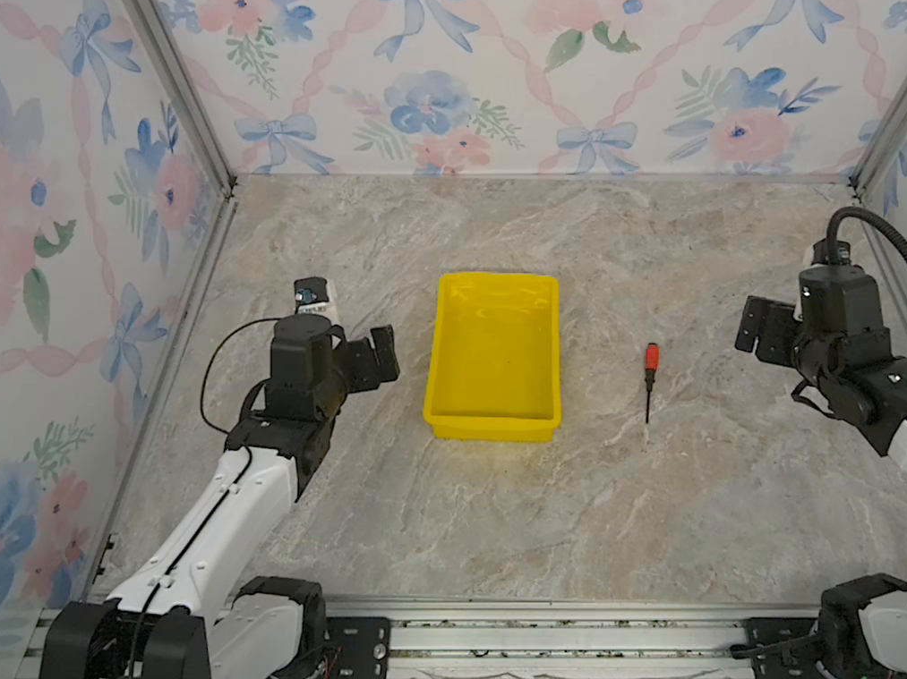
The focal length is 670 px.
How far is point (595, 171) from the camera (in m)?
1.253
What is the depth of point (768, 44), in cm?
105.0
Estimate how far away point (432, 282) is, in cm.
110.6
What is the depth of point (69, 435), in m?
0.825
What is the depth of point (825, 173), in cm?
125.7
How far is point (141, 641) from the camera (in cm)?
41.2
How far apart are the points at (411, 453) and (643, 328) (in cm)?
39.2
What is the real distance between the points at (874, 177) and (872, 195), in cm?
4.1
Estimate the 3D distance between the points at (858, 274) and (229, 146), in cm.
103.0
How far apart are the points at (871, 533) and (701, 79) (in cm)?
70.5
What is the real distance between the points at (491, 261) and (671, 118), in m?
0.402
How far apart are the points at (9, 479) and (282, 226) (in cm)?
54.1
